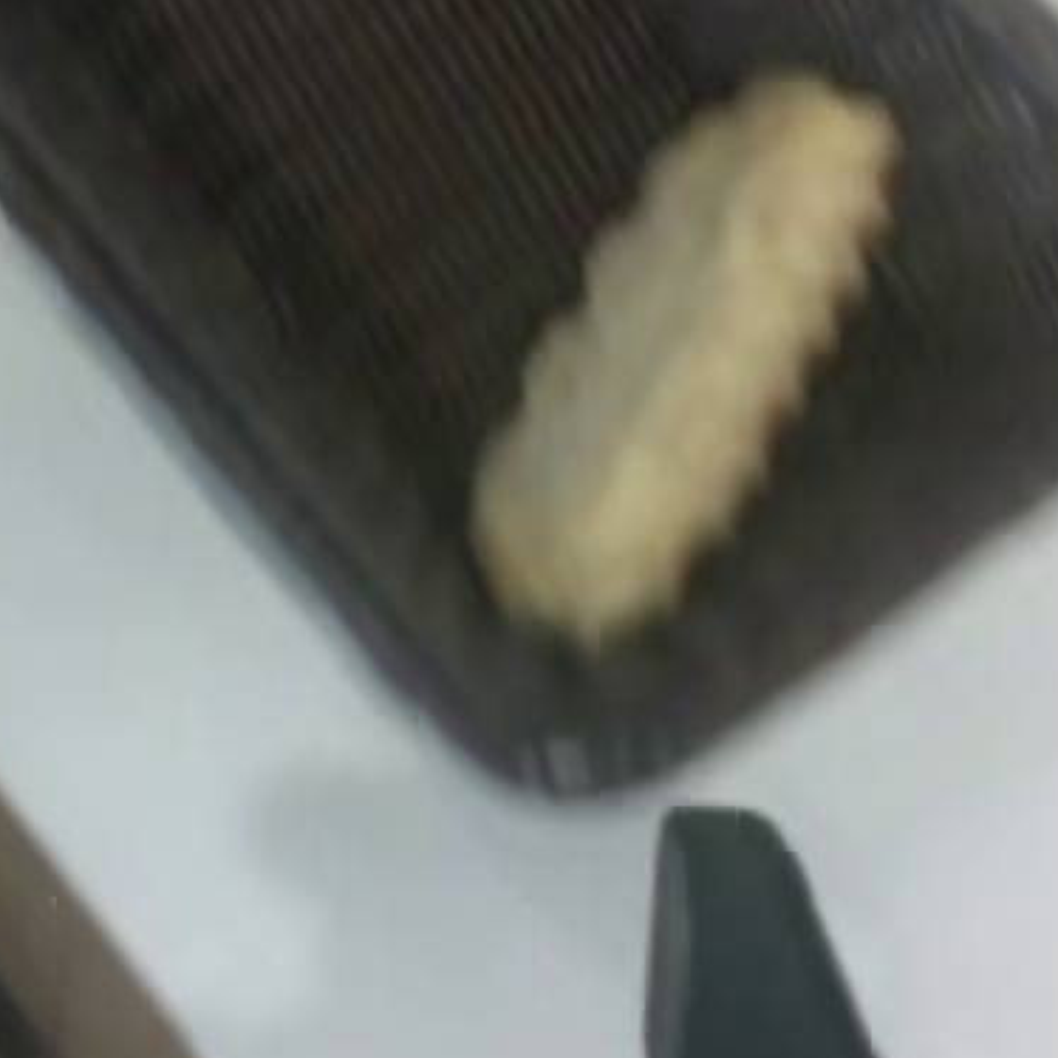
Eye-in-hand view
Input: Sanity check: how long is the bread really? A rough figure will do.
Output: 14 cm
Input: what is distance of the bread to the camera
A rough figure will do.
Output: 37 cm
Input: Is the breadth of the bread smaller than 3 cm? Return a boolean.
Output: false
